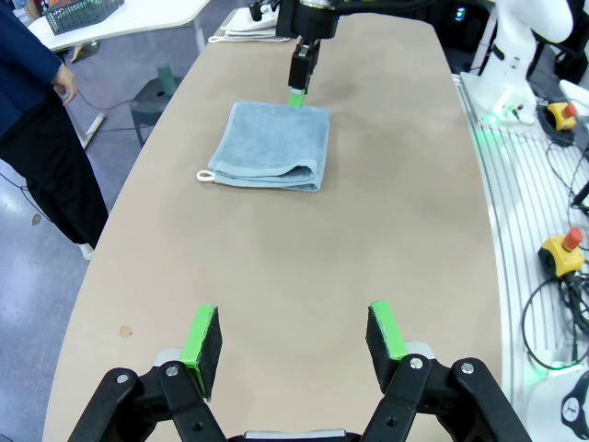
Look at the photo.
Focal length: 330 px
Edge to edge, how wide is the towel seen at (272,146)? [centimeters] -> 17.8 centimeters, roughly.
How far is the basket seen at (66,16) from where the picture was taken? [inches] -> I'd estimate 36.3 inches.
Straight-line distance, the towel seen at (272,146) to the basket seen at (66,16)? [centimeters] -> Approximately 120.0 centimeters.
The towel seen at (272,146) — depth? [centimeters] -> About 53.9 centimeters from the camera.
